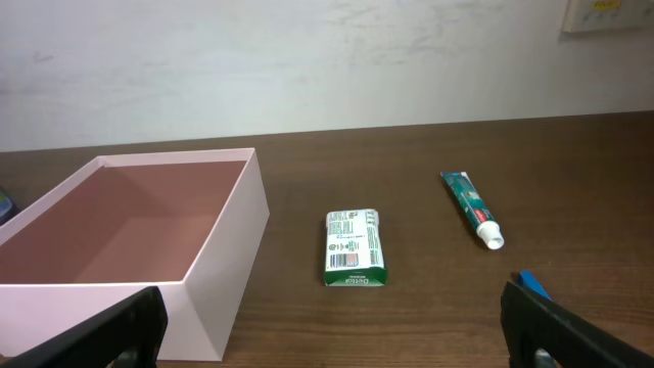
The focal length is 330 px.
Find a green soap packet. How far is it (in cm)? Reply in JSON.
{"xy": [355, 266], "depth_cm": 29.2}
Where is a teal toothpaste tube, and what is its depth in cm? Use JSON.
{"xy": [477, 214], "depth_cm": 34.8}
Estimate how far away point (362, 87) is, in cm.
57.9
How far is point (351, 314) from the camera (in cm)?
28.3
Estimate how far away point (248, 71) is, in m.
0.576
